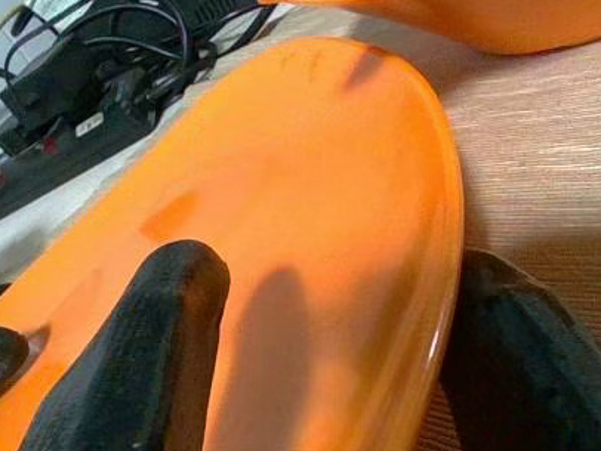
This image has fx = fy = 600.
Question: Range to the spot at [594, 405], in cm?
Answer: Estimated at 6.3 cm.

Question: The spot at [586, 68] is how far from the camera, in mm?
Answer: 159 mm from the camera.

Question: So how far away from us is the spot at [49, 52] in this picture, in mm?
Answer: About 396 mm from the camera.

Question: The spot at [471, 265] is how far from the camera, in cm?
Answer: It's roughly 9.0 cm from the lens.

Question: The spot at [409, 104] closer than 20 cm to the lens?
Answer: yes

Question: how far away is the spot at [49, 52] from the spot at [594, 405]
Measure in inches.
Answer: Around 16.2 in.

